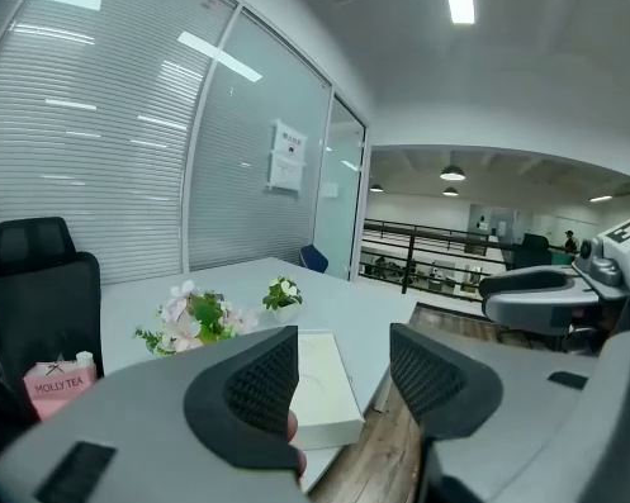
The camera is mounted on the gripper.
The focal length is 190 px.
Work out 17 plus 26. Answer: 43
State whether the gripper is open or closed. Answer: The gripper is open, with a gap between its two jaws.
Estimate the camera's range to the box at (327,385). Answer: About 31.0 centimetres.
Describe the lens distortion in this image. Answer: Strong wide-angle, fisheye-like curving
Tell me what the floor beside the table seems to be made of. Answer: The floor seems to be made of wood or wood-look planks.
